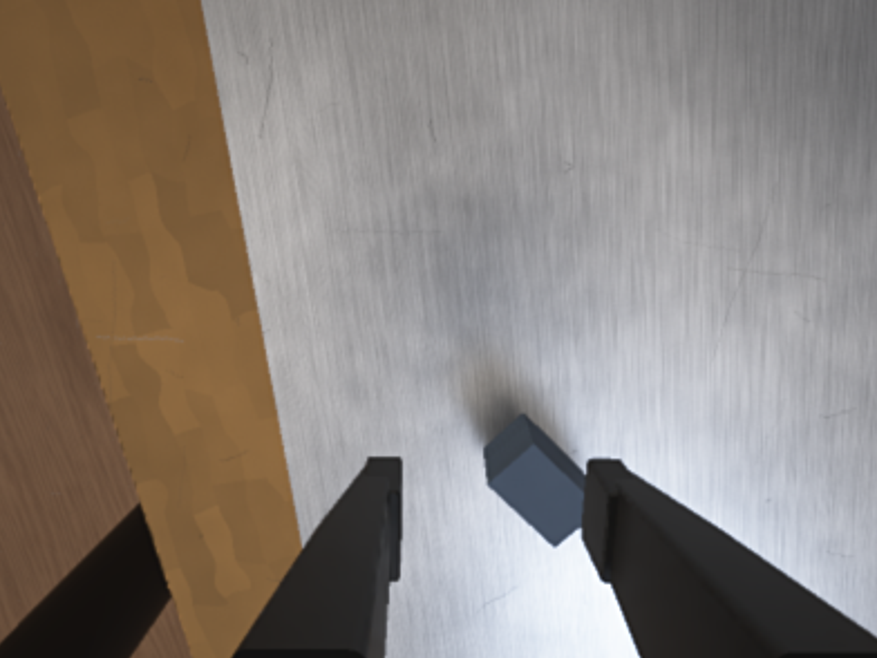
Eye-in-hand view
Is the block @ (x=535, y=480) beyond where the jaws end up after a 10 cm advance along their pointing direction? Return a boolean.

False

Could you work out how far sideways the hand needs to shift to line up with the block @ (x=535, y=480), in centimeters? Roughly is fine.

2 cm right.

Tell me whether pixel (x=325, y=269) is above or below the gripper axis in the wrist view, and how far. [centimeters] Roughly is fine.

4 cm up.

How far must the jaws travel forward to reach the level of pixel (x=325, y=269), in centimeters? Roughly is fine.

About 9 cm.

